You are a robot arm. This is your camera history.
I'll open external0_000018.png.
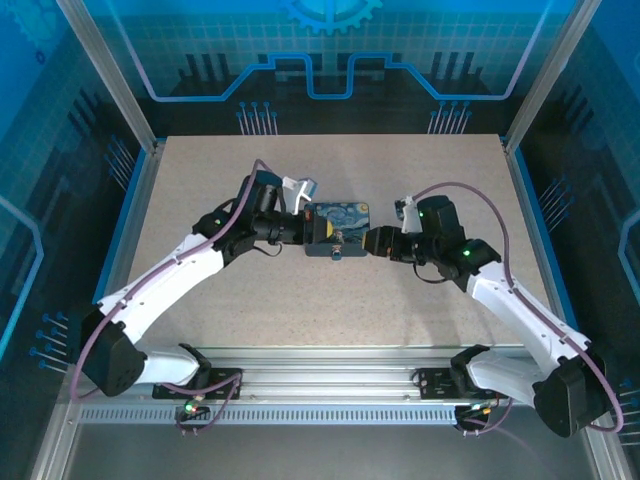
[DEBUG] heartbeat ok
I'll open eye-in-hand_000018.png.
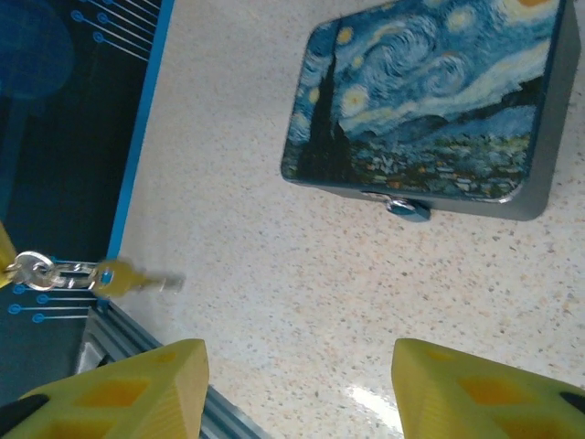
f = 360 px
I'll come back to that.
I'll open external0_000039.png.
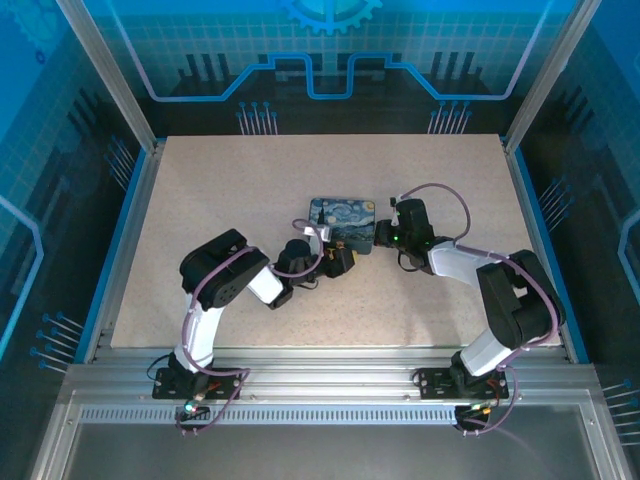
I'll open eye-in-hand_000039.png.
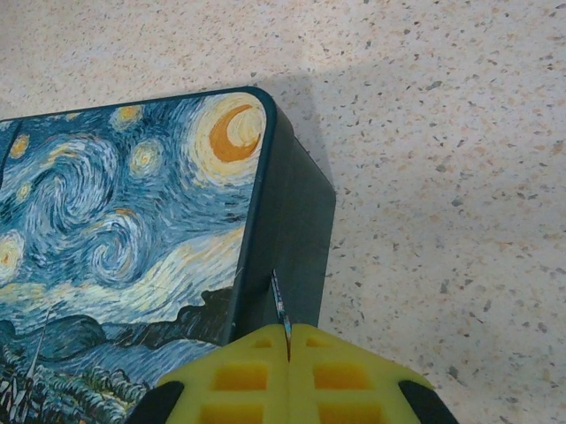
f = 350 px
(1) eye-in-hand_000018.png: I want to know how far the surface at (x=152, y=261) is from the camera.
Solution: 575 mm
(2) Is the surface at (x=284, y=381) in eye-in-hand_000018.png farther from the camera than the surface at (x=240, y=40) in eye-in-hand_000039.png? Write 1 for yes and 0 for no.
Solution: 1
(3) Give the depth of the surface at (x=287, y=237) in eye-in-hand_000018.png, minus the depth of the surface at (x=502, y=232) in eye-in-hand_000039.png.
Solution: 238 mm
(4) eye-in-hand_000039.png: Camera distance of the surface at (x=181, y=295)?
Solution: 95 mm
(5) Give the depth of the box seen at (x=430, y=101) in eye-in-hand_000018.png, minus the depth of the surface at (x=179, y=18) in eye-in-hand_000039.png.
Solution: -62 mm
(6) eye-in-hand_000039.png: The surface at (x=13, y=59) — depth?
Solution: 372 mm
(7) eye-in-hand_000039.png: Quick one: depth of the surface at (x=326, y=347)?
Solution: 77 mm
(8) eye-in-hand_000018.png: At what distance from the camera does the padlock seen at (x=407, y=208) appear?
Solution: 258 mm
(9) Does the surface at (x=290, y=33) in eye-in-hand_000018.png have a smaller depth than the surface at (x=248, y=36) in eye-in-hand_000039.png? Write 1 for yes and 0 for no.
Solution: 0
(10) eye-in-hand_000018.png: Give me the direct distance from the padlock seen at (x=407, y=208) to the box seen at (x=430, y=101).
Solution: 79 mm
